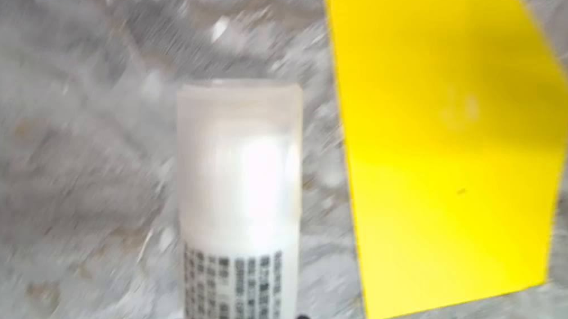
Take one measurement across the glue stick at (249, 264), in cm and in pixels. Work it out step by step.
Real size ≈ 2.2 cm
Edges: (182, 264), (298, 265)
Size in the image = √((298 − 182)² + (265 − 264)²) = 116 px
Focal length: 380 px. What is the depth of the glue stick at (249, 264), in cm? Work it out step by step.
Distance = focal length × real size ÷ size in the image = 380 × 2.2 ÷ 116 = 7.2 cm
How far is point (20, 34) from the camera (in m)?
0.192
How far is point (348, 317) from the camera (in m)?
0.210
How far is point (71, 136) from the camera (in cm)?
19.0
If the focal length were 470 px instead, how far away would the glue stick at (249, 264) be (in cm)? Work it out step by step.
Distance = focal length × real size ÷ size in the image = 470 × 2.2 ÷ 116 = 8.9 cm
